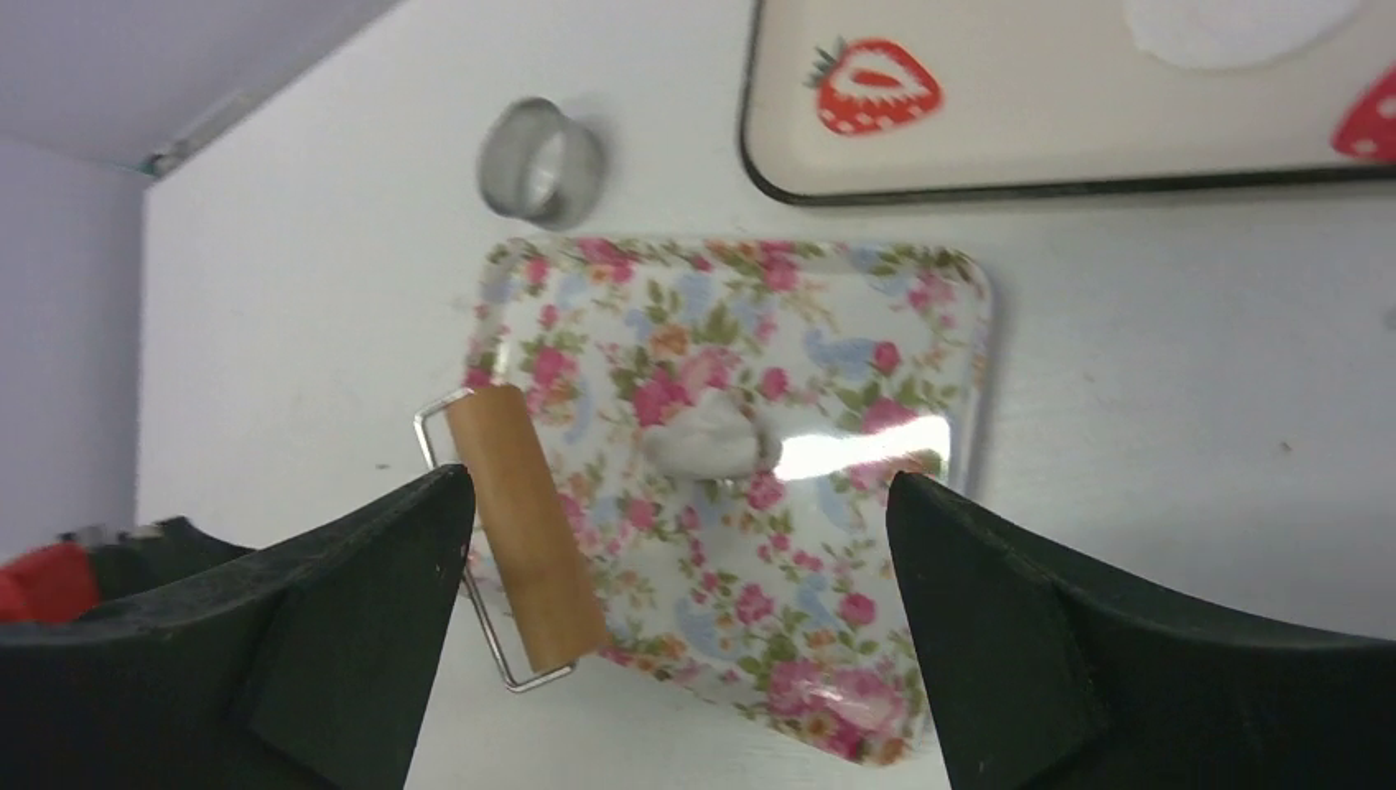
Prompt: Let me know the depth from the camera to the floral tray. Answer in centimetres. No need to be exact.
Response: 33

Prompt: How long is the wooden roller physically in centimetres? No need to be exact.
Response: 11

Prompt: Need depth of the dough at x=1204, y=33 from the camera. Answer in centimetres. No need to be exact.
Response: 26

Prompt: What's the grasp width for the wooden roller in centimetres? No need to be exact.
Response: 3

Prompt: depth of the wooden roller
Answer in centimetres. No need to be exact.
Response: 27

